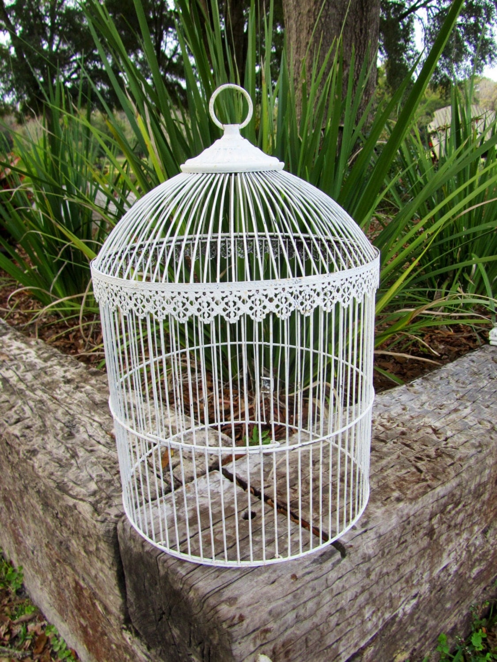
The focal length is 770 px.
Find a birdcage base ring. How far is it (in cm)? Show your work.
Pixel: (242, 562)
Edge pixels: (141, 536), (356, 522)
Span in the image = √((356 − 141)² + (536 − 522)²) = 215 px
Actual span ≈ 22.6 cm
Distance = focal length × actual span / span in the image = 770 × 22.6 / 215 = 80.9 cm
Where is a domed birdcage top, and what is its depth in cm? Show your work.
Pixel: (231, 227)
Edge pixels: (108, 237), (352, 221)
Span in the image = √((352 − 108)² + (237 − 221)²) = 245 px
Actual span ≈ 26.4 cm
Distance = focal length × actual span / span in the image = 770 × 26.4 / 245 = 83.0 cm
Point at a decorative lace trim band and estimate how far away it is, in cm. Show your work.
Pixel: (237, 295)
Edge pixels: (98, 301), (376, 287)
Span in the image = √((376 − 98)² + (301 − 287)²) = 278 px
Actual span ≈ 27.5 cm
Distance = focal length × actual span / span in the image = 770 × 27.5 / 278 = 76.2 cm
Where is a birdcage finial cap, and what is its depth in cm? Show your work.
Pixel: (231, 146)
Edge pixels: (230, 83), (233, 171)
Span in the image = √((233 − 230)² + (171 − 83)²) = 88 px
Actual span ≈ 9.1 cm
Distance = focal length × actual span / span in the image = 770 × 9.1 / 88 = 79.6 cm
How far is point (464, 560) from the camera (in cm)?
99.6
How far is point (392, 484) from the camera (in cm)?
93.6
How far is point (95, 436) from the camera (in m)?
1.083
